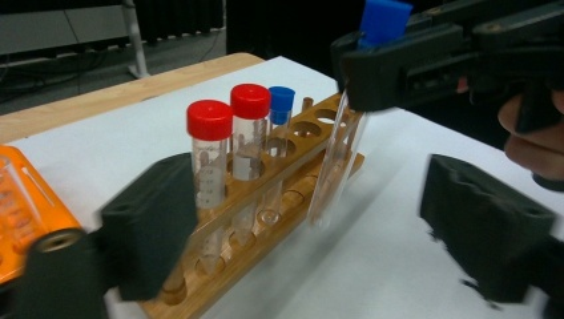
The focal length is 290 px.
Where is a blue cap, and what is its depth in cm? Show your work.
Position in the image: (386, 13)
Edge pixels: (362, 22), (404, 27)
Size in the image = sqrt((404 - 362)^2 + (27 - 22)^2) = 42 px
Actual size: about 1.5 cm
Distance from the camera = focal length * actual size / size in the image = 290 * 1.5 / 42 = 10.4 cm
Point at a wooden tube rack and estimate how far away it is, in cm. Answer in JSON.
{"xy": [194, 289], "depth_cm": 18.3}
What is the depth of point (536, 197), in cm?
31.1
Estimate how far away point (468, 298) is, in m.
0.21
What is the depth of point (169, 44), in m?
2.12
